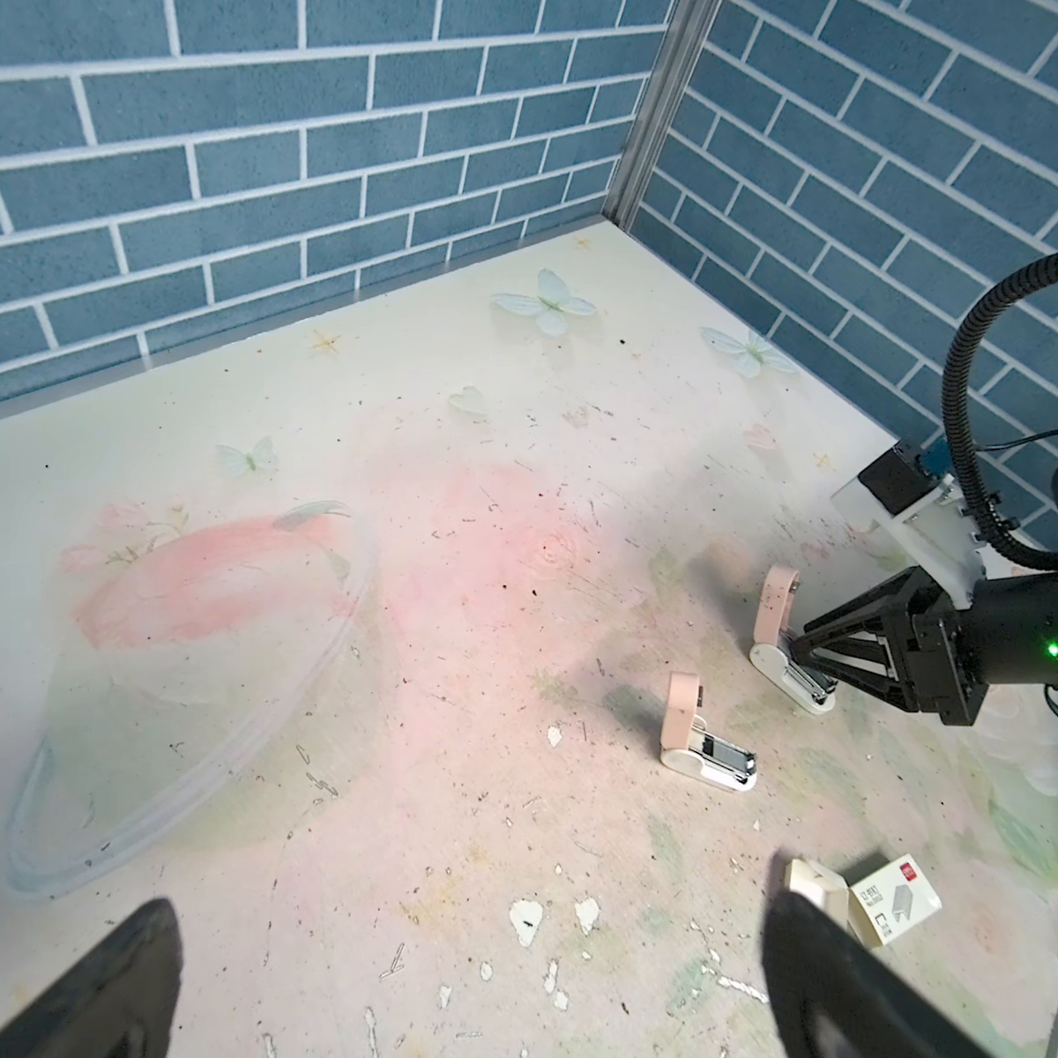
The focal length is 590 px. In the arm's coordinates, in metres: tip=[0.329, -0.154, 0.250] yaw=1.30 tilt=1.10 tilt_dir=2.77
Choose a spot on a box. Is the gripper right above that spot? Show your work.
Box: at (892, 897)
Where the gripper would land: (359, 1001)
Error right in the image ≈ 0.307 m
Error up in the image ≈ 0.046 m
Image right, in the arm's axes = (cos(yaw), sin(yaw)) = (cos(1.30), sin(1.30)) = (0.267, 0.964)
Image up, in the arm's axes = (-sin(yaw), cos(yaw)) = (-0.964, 0.267)
Move = error right × image right + error up × image up = 0.307 × (0.267, 0.964) + 0.046 × (-0.964, 0.267) = (0.038, 0.308) m
Target = tip + move = (0.329, -0.154) + (0.038, 0.308) = (0.367, 0.154) m
Distance to move = √(0.038² + 0.308²) = 0.310 m
Lined up (within 0.02 m)? 0.310 ≥ 0.02, so no
